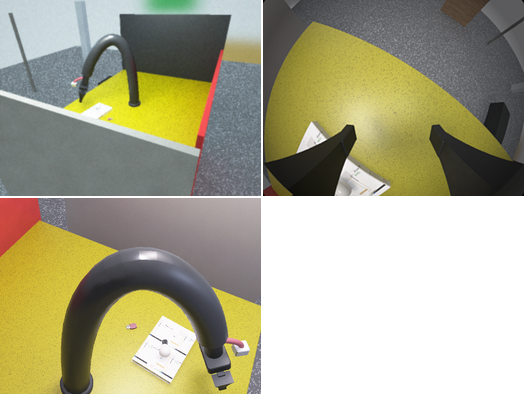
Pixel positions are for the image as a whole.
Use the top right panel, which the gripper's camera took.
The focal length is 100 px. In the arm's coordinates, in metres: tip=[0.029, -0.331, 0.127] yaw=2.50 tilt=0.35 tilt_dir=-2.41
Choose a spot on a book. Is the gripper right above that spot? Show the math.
Book: at (351, 168)
Spot straight below the gripper: (390, 124)
Error right in the picture: about -0.067 m
Error up in the picture: about -0.080 m
Picture right, in the arm's axes = (cos(yaw), sin(yaw)) = (cos(2.50), sin(2.50)) = (-0.801, 0.598)
Picture up, in the arm's axes = (-sin(yaw), cos(yaw)) = (-0.598, -0.801)
Move = error right * picture right + error up * picture up = -0.067 * (-0.801, 0.598) + (-0.080) * (-0.598, -0.801) = (0.102, 0.024) m
New position = tip + move = (0.029, -0.331) + (0.102, 0.024) = (0.131, -0.307) m
Distance to move = sqrt(0.102^2 + 0.024^2) = 0.105 m
Lined up (within 0.02 m)? 0.105 >= 0.02, so no
